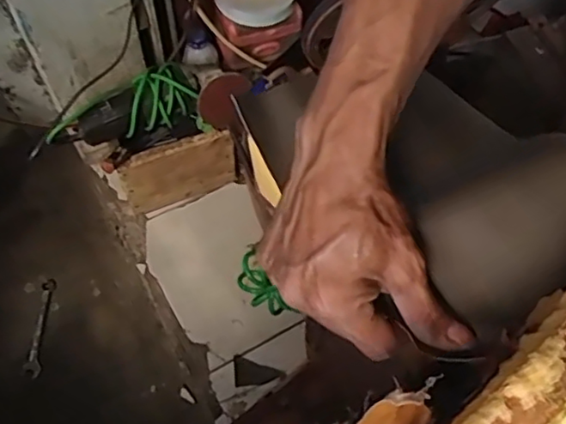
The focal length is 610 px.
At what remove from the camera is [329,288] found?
1.076 feet

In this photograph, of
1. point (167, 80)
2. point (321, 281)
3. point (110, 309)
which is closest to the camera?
point (321, 281)

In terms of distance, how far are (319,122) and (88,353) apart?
0.788 metres

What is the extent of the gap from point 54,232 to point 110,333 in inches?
8.31

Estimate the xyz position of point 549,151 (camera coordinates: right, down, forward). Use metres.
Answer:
(0.171, -0.039, 0.386)

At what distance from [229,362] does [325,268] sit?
704mm

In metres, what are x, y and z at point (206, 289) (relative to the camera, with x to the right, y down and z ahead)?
(-0.130, 0.133, 1.040)

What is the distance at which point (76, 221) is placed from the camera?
42.90 inches

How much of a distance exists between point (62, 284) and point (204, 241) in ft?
0.817

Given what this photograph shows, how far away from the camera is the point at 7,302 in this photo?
101.5cm

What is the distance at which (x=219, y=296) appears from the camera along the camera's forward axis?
3.413 feet

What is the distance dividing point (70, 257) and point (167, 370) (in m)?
0.260

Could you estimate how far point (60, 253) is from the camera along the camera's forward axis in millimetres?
1061

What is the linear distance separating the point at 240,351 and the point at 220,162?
322mm

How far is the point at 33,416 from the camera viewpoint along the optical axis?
37.02 inches

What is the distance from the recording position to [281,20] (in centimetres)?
97.0

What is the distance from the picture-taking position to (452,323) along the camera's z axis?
351 millimetres

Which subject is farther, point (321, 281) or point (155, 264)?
point (155, 264)

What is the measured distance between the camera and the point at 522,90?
2.850ft

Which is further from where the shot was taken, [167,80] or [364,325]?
[167,80]

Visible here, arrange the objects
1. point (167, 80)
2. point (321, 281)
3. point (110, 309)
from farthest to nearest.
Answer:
point (110, 309), point (167, 80), point (321, 281)

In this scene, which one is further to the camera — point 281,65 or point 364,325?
point 281,65

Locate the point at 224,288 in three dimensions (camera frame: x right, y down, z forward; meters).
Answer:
(-0.100, 0.132, 1.045)
